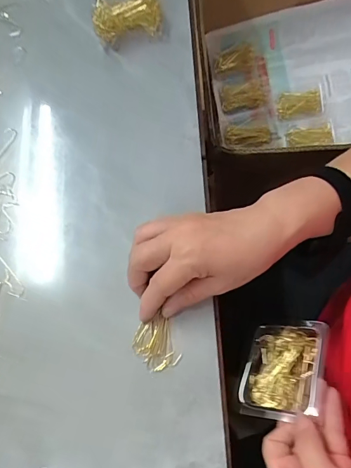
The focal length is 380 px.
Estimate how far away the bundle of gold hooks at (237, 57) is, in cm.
64.5
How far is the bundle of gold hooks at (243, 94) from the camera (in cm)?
63.9
